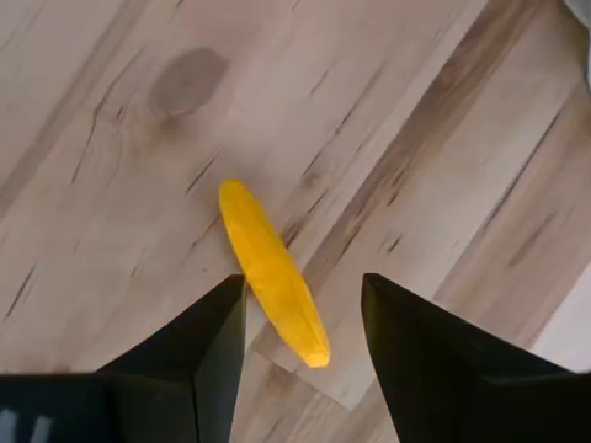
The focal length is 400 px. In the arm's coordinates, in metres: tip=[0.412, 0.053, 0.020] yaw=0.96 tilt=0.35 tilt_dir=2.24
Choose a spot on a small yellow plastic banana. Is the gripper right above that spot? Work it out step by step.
Small yellow plastic banana: at (272, 275)
Spot straight below the gripper: (300, 279)
Error right in the image: about -0.008 m
Error up in the image: about 0.001 m
Image right, in the arm's axes = (cos(yaw), sin(yaw)) = (cos(0.96), sin(0.96)) = (0.574, 0.819)
Image up, in the arm's axes = (-sin(yaw), cos(yaw)) = (-0.819, 0.574)
Move = error right * image right + error up * image up = -0.008 * (0.574, 0.819) + 0.001 * (-0.819, 0.574) = (-0.005, -0.006) m
Goal = tip + move = (0.412, 0.053) + (-0.005, -0.006) = (0.407, 0.047) m
Distance to move = sqrt((-0.005)^2 + (-0.006)^2) = 0.008 m
Lined up (within 0.02 m)? 0.008 < 0.02, so yes
